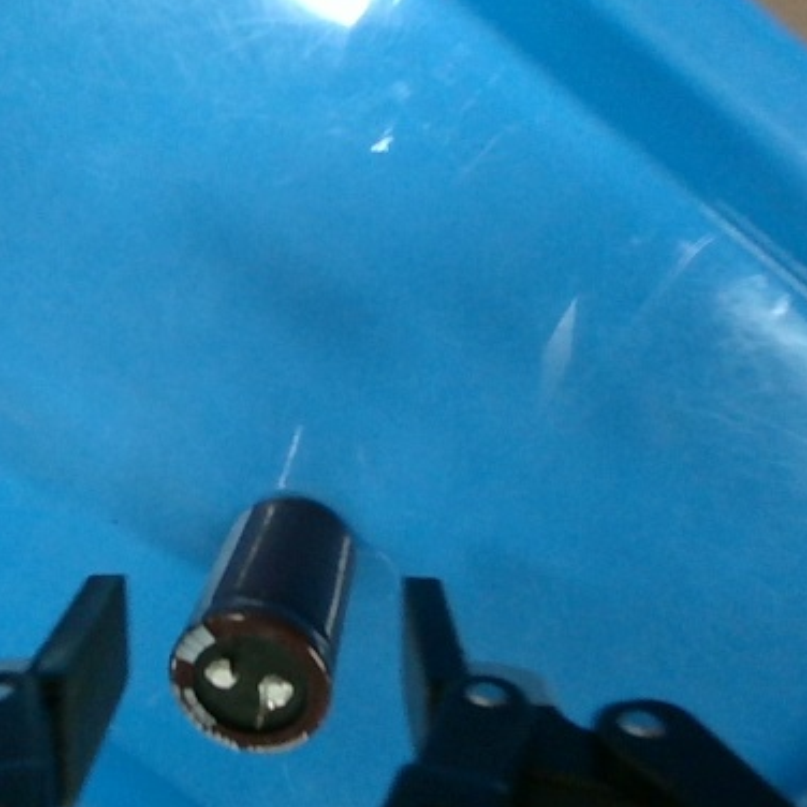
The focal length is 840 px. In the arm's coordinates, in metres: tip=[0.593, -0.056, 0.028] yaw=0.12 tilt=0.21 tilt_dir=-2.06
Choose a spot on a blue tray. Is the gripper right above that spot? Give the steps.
Blue tray: pixel (265, 239)
Going straight down, the gripper lands at: (261, 650)
Error right in the image: about -0.003 m
Error up in the image: about 0.077 m
Image right, in the arm's axes = (cos(yaw), sin(yaw)) = (cos(0.12), sin(0.12)) = (0.993, 0.120)
Image up, in the arm's axes = (-sin(yaw), cos(yaw)) = (-0.120, 0.993)
Move = error right * image right + error up * image up = -0.003 * (0.993, 0.120) + 0.077 * (-0.120, 0.993) = (-0.012, 0.076) m
New position = tip + move = (0.593, -0.056) + (-0.012, 0.076) = (0.581, 0.020) m
Distance to move = sqrt((-0.012)^2 + 0.076^2) = 0.077 m
Lined up (within 0.02 m)? 0.077 >= 0.02, so no
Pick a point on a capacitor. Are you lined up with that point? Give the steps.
Capacitor: pixel (271, 621)
Going straight down, the gripper lands at: (261, 650)
Error right in the image: about 0.004 m
Error up in the image: about 0.014 m
Image right, in the arm's axes = (cos(yaw), sin(yaw)) = (cos(0.12), sin(0.12)) = (0.993, 0.120)
Image up, in the arm's axes = (-sin(yaw), cos(yaw)) = (-0.120, 0.993)
Move = error right * image right + error up * image up = 0.004 * (0.993, 0.120) + 0.014 * (-0.120, 0.993) = (0.002, 0.014) m
New position = tip + move = (0.593, -0.056) + (0.002, 0.014) = (0.595, -0.042) m
Distance to move = sqrt(0.002^2 + 0.014^2) = 0.014 m
Lined up (within 0.02 m)? 0.014 < 0.02, so yes
